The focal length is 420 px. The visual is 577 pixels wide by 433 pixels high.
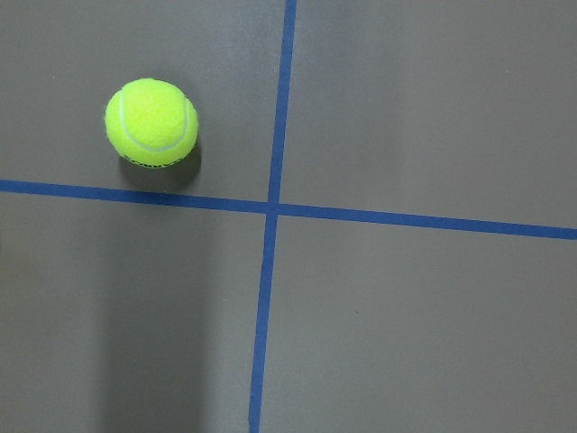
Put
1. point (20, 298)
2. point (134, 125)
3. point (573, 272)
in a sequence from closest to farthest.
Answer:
point (134, 125) < point (20, 298) < point (573, 272)

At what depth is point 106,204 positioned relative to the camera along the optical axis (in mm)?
356

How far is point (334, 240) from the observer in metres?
0.37

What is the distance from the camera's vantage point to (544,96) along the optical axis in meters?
0.38

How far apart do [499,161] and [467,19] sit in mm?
134

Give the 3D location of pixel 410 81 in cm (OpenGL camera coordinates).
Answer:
(11.0, 12.1, -37.6)

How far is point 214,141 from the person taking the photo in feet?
1.19

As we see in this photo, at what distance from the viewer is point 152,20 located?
365mm

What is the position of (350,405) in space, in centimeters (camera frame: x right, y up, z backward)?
(5.3, -16.5, -36.1)

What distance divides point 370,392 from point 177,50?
344 millimetres

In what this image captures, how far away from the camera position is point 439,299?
1.212 feet

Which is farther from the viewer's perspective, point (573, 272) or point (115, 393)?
point (573, 272)

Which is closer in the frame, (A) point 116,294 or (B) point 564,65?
(A) point 116,294

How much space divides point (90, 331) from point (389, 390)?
0.26 meters

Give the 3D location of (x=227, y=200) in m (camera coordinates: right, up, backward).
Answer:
(-0.053, 0.012, -0.362)

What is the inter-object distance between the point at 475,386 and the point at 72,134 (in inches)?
16.34

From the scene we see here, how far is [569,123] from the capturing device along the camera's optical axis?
38.3cm

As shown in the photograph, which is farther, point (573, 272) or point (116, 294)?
point (573, 272)

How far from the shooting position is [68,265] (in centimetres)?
35.2

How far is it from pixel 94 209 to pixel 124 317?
0.314 feet

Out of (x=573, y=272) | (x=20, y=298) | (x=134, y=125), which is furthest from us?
(x=573, y=272)

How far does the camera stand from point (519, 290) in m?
0.37

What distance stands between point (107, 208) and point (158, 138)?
95 millimetres
